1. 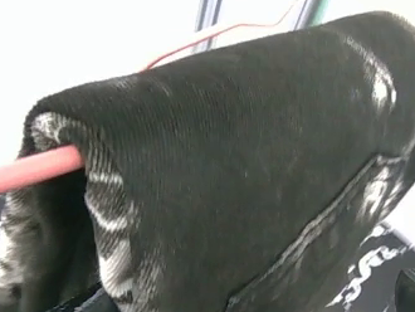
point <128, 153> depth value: 95 millimetres
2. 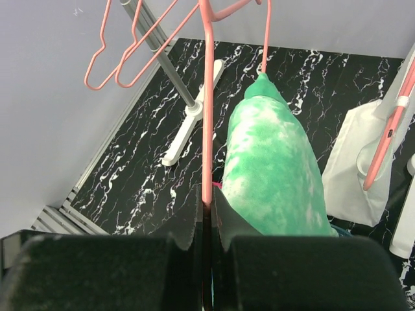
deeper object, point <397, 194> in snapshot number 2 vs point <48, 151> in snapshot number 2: point <48, 151> in snapshot number 2
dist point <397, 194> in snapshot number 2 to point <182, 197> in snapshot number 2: 468 millimetres
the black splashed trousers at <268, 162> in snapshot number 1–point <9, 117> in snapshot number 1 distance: 657 millimetres
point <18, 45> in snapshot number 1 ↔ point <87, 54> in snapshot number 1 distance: 102 millimetres
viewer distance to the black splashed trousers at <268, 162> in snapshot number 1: 124 millimetres
